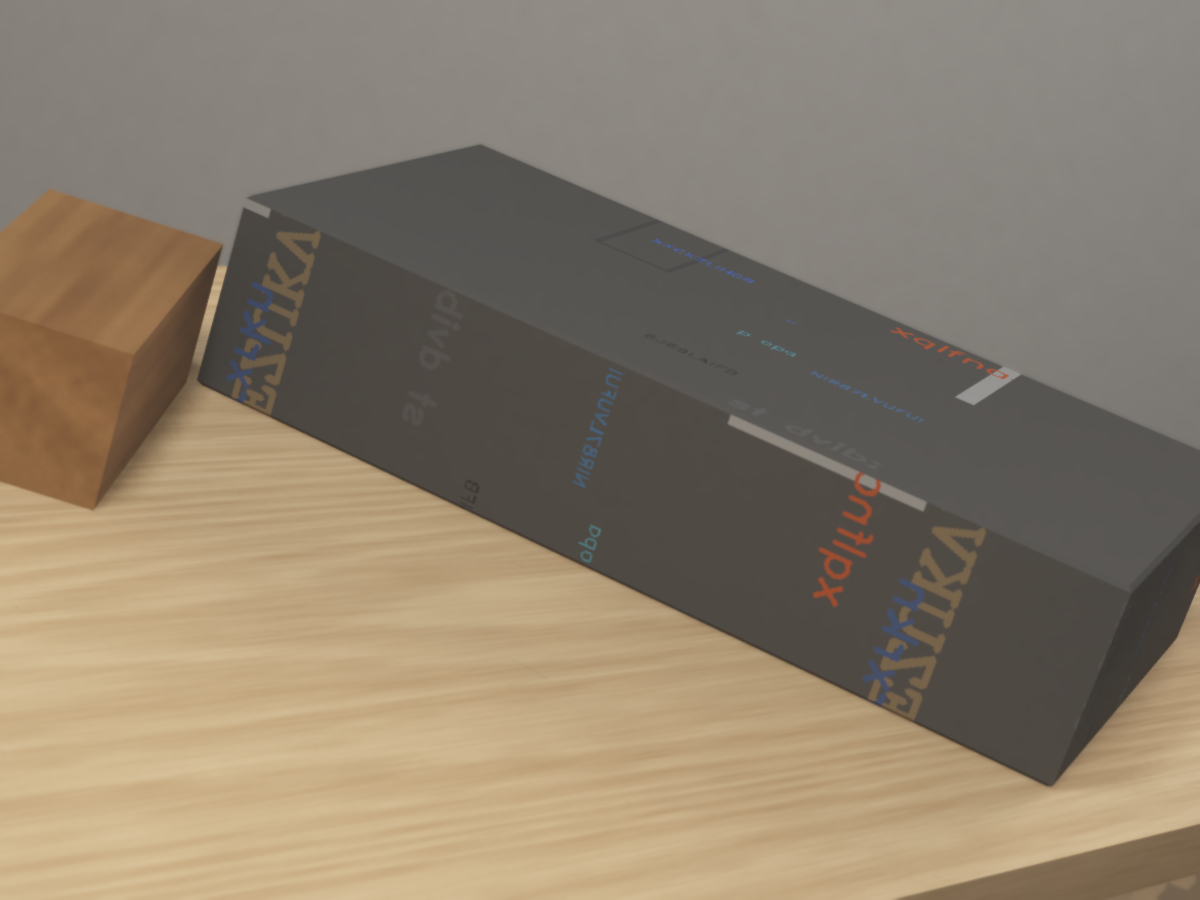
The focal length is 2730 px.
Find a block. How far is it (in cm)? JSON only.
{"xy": [92, 340], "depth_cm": 40.6}
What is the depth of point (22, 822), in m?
0.327
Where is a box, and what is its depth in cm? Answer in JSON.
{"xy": [723, 442], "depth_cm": 43.6}
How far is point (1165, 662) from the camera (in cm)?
49.3
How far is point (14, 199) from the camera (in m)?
3.774
